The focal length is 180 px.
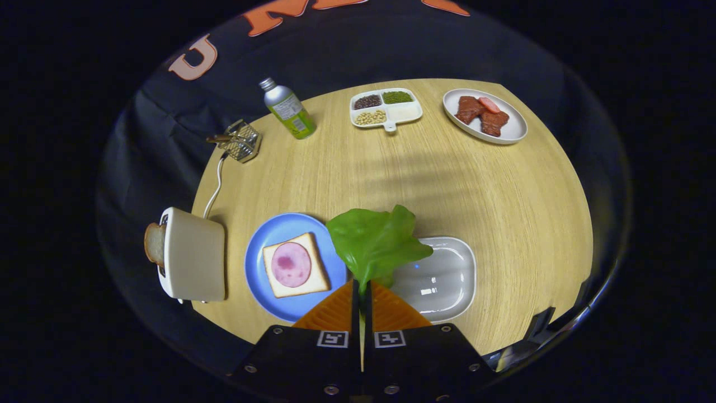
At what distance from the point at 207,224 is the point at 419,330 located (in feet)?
1.488

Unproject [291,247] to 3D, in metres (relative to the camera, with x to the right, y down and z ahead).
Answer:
(-0.115, 0.071, 0.272)

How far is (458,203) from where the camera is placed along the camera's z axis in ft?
0.858

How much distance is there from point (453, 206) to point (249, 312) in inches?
18.48

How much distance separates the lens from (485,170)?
0.864 feet

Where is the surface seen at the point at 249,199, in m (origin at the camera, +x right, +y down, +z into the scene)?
(-0.273, -0.026, 0.383)

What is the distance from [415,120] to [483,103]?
176 millimetres

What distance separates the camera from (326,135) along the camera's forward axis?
38.4 cm

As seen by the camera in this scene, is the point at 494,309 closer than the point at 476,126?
Yes

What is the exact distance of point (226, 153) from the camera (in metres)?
0.497

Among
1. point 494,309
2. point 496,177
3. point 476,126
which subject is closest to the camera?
point 494,309

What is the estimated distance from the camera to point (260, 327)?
26.1cm

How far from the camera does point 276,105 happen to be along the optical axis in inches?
10.96

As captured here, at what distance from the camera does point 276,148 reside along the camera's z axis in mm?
419

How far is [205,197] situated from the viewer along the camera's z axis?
17.97 inches

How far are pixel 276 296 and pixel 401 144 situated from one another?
39.2 centimetres

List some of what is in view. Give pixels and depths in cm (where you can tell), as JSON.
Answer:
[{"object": "bottle", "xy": [288, 109], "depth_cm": 29.9}, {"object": "counter", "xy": [447, 179], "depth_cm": 27.8}, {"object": "leafy greens", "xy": [375, 240]}, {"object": "divided dish", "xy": [386, 107], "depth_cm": 35.2}, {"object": "glossy grey tray", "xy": [447, 274], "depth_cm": 22.0}, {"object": "bread slice", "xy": [279, 285], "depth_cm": 26.0}]

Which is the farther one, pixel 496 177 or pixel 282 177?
pixel 282 177
